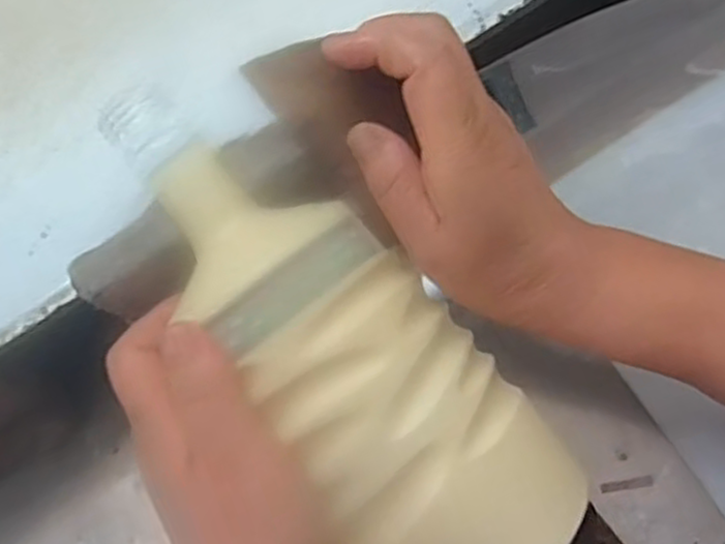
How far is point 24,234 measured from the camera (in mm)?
373

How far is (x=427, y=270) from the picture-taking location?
30.8 centimetres

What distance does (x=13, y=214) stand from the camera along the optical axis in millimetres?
377

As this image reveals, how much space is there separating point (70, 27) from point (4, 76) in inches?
1.55

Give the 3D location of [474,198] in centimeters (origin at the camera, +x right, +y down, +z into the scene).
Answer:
(4.6, -2.9, 29.7)

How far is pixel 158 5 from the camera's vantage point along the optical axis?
40.0cm

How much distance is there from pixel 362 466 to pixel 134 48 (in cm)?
23.9

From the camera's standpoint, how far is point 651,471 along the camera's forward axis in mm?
403

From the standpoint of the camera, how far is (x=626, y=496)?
40.4 centimetres

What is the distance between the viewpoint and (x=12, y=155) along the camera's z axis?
38.8 cm

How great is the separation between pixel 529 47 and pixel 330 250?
9.02 inches

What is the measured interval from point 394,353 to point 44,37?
24.8 cm

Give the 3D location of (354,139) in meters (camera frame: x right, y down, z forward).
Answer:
(-0.001, -0.054, 0.310)

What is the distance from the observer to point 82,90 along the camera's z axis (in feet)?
1.287

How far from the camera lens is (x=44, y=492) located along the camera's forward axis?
1.517 ft

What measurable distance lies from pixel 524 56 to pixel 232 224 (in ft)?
0.765

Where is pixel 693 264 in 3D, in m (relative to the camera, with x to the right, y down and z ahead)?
(0.146, -0.004, 0.315)
